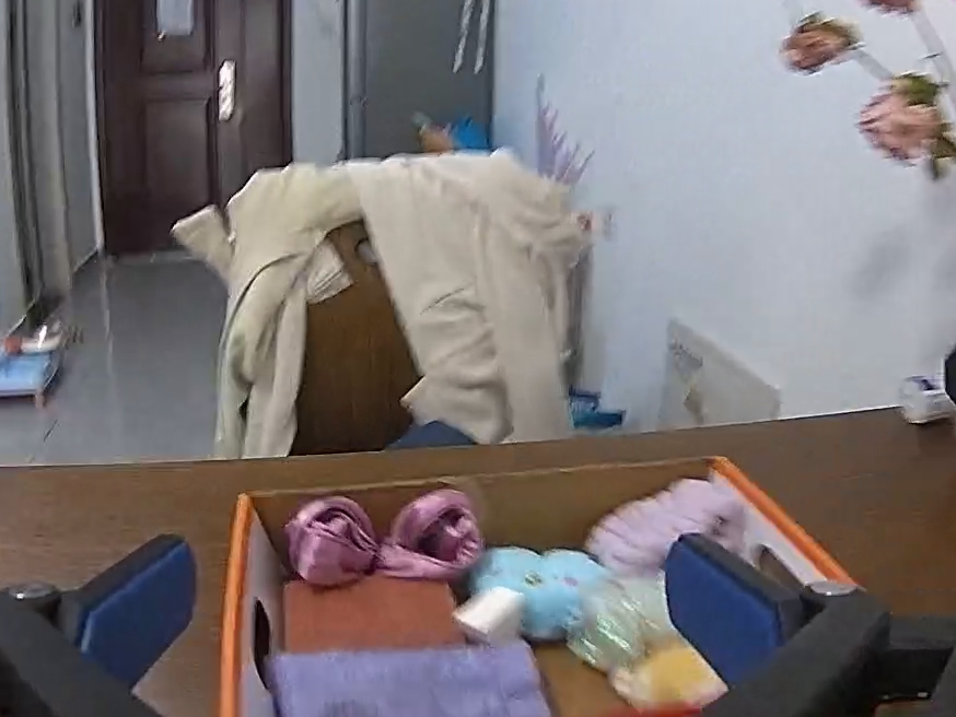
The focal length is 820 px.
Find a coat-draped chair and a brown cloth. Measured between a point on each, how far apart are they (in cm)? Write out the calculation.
Coat-draped chair: pixel (384, 320), depth ≈ 120.1 cm
Brown cloth: pixel (372, 616), depth ≈ 44.1 cm
Offset in the image plane ≈ 19.2 cm
Depth offset = 120.1 − 44.1 = 76.0 cm
Straight-line distance = √(offset in the image plane² + depth offset²) = √(19.2² + 76.0²) = 78.4 cm
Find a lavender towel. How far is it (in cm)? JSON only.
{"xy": [405, 691], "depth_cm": 37.7}
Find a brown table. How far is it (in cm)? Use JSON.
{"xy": [55, 522], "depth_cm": 58.0}
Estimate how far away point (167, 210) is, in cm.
457.9
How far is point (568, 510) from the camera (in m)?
0.537
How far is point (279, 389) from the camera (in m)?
1.151
